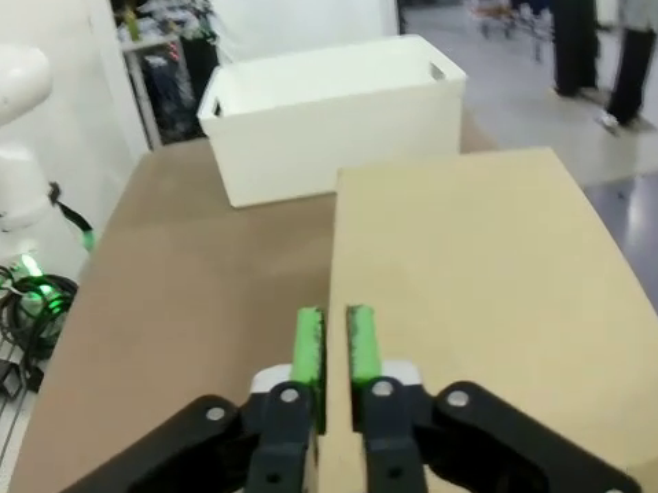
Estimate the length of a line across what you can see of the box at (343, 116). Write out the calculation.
Physical size ≈ 32.9 cm
Endpoints: (210, 140), (462, 96)
Size in the image = sqrt((462 - 210)^2 + (140 - 96)^2) = 256 px
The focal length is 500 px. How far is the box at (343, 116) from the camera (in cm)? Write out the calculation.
Depth = focal length * physical size / size in the image = 500 * 32.9 / 256 = 64.3 cm
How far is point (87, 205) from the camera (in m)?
1.859
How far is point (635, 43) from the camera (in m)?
2.143
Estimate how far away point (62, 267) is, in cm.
76.4
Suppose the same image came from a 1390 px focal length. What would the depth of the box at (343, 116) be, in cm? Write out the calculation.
Depth = focal length * physical size / size in the image = 1390 * 32.9 / 256 = 178.6 cm
